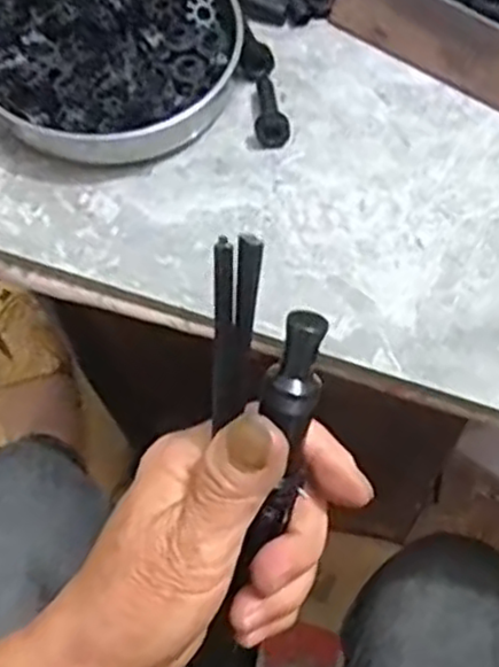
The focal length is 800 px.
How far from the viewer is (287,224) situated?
1.373 ft

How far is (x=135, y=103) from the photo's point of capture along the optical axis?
0.45 m

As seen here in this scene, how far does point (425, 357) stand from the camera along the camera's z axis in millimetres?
378

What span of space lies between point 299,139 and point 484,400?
172 mm

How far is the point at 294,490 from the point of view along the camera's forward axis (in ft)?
0.90

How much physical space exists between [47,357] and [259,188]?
2.016 feet

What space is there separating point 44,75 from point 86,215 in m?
0.07

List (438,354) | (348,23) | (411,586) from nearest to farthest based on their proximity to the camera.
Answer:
(438,354) < (348,23) < (411,586)

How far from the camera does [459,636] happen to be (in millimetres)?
473

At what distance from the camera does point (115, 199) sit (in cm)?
43.0

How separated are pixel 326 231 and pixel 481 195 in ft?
0.28

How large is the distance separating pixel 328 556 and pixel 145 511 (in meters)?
0.83

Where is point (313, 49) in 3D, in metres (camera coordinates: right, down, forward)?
(0.038, -0.156, 0.470)

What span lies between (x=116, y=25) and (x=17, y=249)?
133 mm

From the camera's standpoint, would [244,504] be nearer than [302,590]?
Yes

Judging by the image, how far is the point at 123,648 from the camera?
0.849 ft

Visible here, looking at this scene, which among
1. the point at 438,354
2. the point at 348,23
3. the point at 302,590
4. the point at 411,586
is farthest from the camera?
the point at 411,586

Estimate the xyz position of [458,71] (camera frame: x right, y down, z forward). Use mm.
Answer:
(116, -141, 447)

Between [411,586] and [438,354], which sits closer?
[438,354]

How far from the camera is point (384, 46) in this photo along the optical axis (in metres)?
0.46

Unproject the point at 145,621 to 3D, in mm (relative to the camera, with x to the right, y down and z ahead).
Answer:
(-34, 95, 257)

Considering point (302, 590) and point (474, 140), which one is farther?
point (474, 140)

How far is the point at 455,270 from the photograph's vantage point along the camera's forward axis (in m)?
0.40
